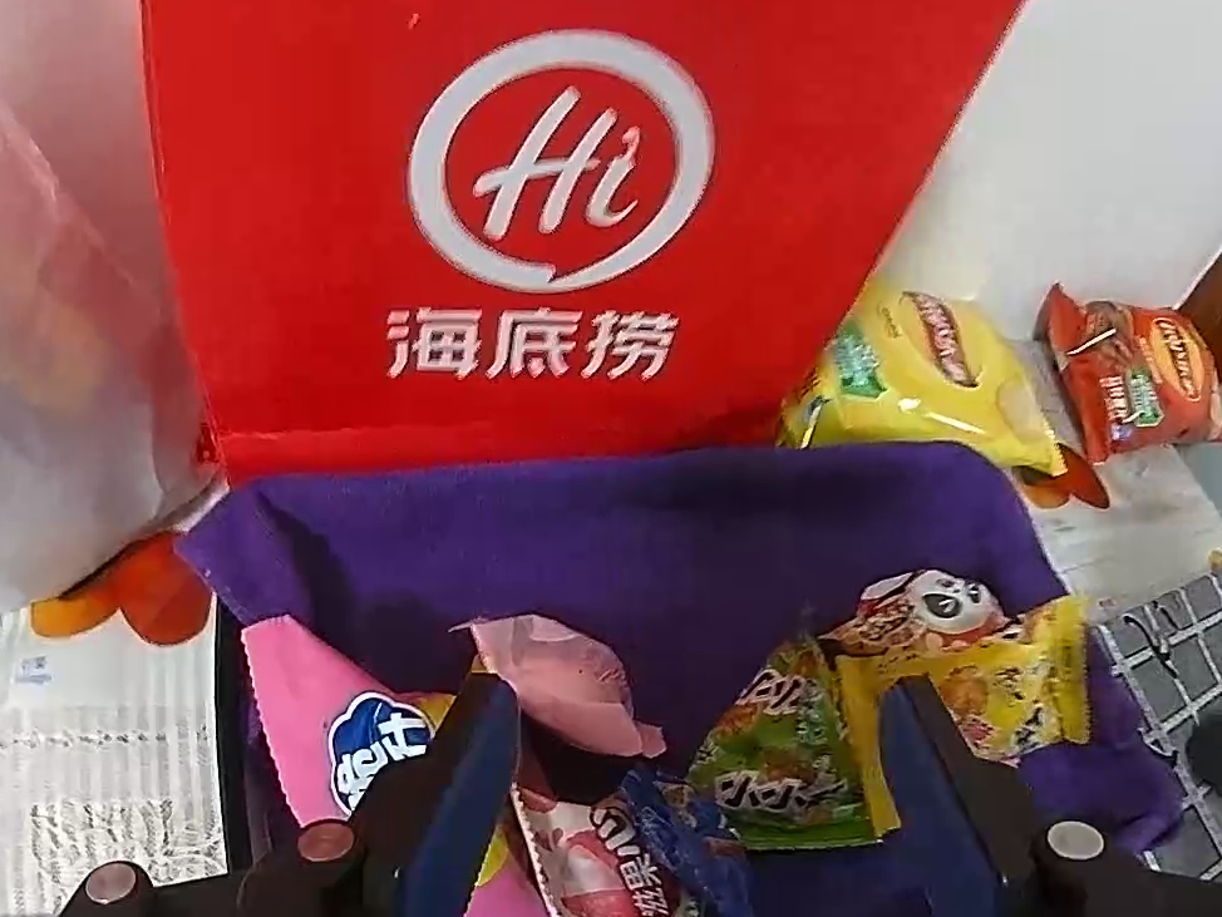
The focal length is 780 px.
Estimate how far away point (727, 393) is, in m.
0.288
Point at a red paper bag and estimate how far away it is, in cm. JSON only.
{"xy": [526, 126], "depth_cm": 18.0}
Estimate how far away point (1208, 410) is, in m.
0.500
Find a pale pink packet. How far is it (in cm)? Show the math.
Position in the image: (576, 678)
Opposite edges: (475, 624), (663, 742)
Span in the image = sqrt((663 - 475)^2 + (742 - 624)^2) = 222 px
Physical span ≈ 6.7 cm
Depth = focal length * physical span / span in the image = 780 * 6.7 / 222 = 23.5 cm
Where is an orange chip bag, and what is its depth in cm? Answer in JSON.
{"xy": [1141, 389], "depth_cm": 46.0}
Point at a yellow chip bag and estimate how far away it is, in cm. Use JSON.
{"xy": [915, 376], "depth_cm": 37.3}
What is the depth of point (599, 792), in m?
0.207
